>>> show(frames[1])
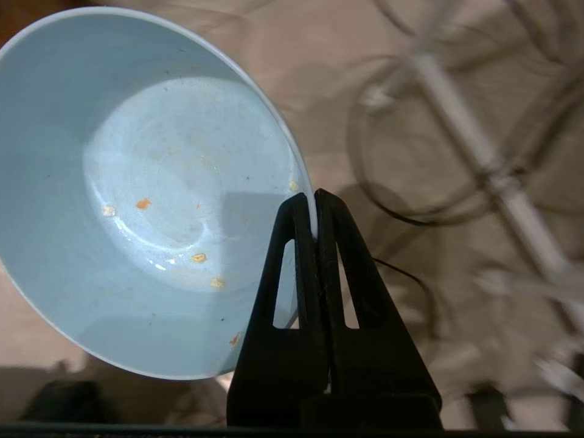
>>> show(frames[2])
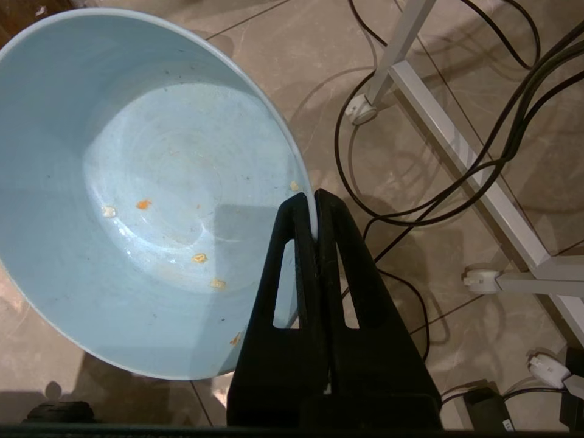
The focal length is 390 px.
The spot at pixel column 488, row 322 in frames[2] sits 62.9cm from the camera.
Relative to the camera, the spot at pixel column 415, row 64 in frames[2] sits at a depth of 68.3cm.
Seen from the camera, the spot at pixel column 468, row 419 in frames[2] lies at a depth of 60.6cm.
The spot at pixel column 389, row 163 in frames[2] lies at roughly 65.9cm from the camera.
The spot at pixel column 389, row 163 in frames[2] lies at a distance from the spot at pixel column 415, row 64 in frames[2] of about 18.3cm.
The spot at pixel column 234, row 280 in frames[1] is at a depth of 17.9cm.
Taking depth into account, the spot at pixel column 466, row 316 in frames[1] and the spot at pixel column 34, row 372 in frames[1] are 70.0cm apart.
